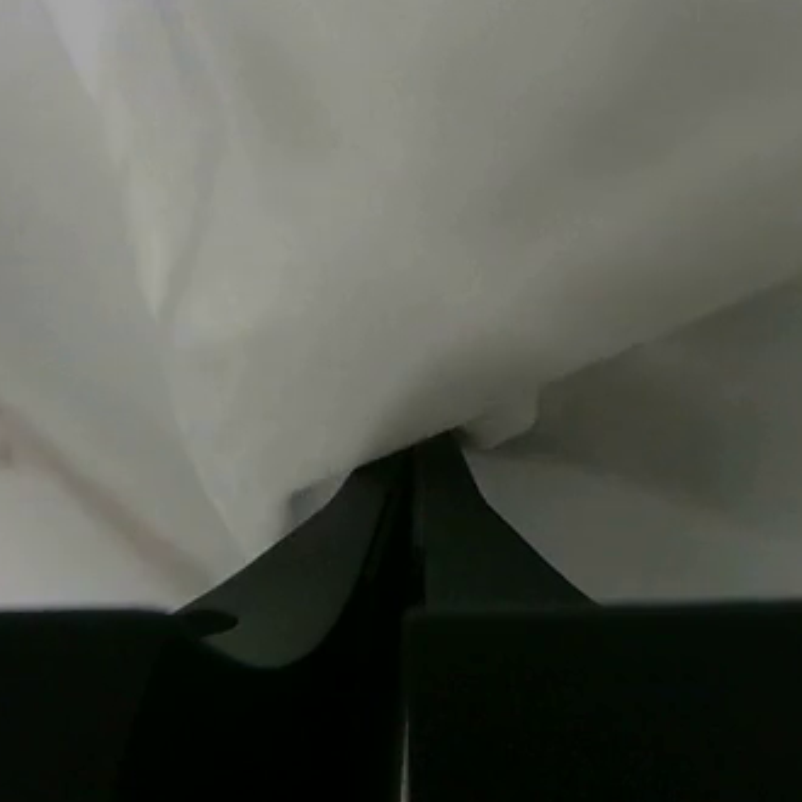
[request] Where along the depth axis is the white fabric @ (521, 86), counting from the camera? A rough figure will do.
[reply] 132 mm
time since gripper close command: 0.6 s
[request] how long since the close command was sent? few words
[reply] 0.6 s
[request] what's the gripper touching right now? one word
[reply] fabric
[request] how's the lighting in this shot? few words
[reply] dim, gripper mostly in shadow
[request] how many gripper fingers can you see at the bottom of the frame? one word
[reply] two
